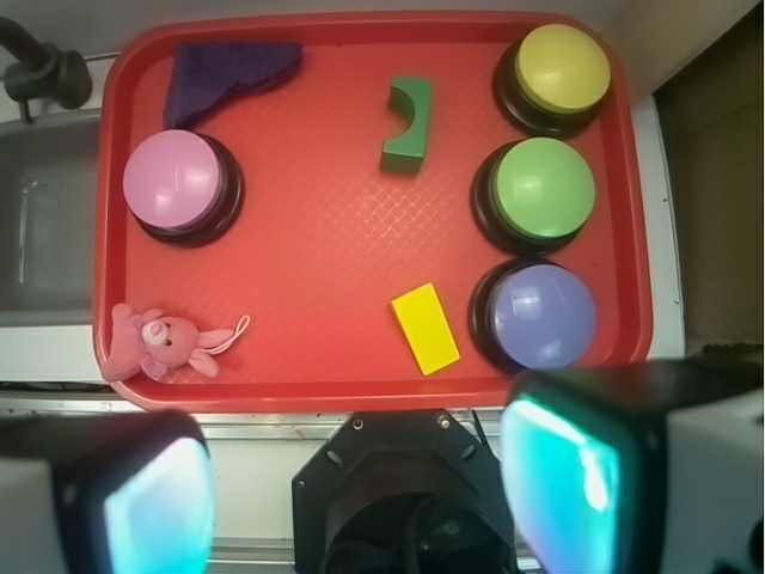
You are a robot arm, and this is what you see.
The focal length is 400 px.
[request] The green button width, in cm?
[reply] 7.1
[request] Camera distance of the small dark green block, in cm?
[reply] 27.4
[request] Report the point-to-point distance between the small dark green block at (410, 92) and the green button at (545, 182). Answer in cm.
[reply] 11.3
